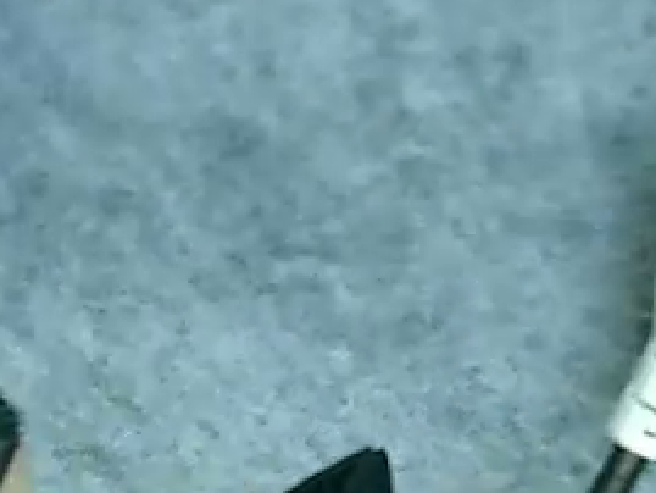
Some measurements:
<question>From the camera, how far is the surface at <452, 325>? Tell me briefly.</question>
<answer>15.2 centimeters.</answer>
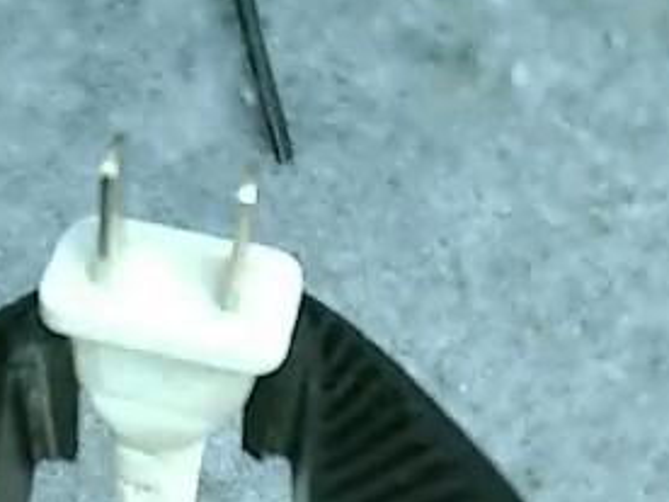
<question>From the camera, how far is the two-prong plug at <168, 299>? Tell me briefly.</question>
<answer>11.2 centimeters.</answer>
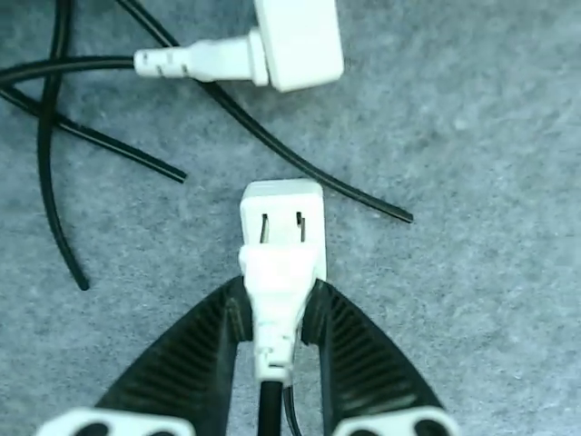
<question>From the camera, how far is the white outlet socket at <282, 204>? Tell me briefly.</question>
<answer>13.9 centimeters.</answer>
